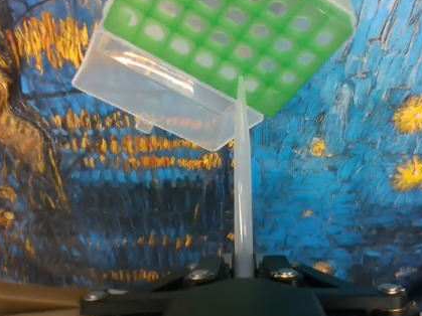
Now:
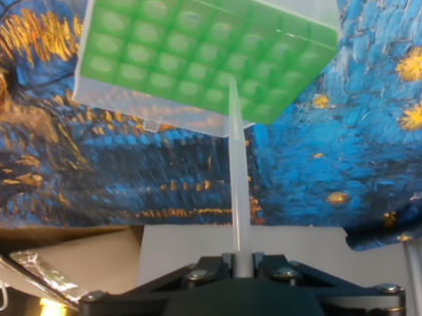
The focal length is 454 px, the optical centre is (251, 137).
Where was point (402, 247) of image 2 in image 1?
out of view
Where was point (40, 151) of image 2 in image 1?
[21, 182]
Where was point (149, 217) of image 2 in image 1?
[117, 280]
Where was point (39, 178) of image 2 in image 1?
[11, 217]
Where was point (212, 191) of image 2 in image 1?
[191, 250]
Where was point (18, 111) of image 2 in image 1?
[14, 125]
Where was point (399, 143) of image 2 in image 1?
[389, 205]
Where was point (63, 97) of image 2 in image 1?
[63, 118]
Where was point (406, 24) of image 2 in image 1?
[406, 71]
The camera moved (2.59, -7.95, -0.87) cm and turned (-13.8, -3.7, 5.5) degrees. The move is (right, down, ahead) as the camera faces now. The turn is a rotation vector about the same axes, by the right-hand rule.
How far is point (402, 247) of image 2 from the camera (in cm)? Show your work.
Same point in image 1: out of view, so can't triangulate
Estimated depth: about 80.7 cm
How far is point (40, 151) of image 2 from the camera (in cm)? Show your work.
Same point in image 1: (21, 182)
Lens distortion: small
With the camera's turn undone = (21, 182) rotated by (13.8, 3.7, -5.5) degrees = (57, 92)
Shift in y = 92 - 151 = -59 px
Pixels from centre = 92 - 137 = -45 px
Depth = (focal length * move down - pixels from centre * move ahead) / shift = (454 * (-7.95) - (-45) * (-0.87)) / (-59) = (-3609.3 - 39.15) / (-59) = -3648.45 / (-59) = 61.8 cm
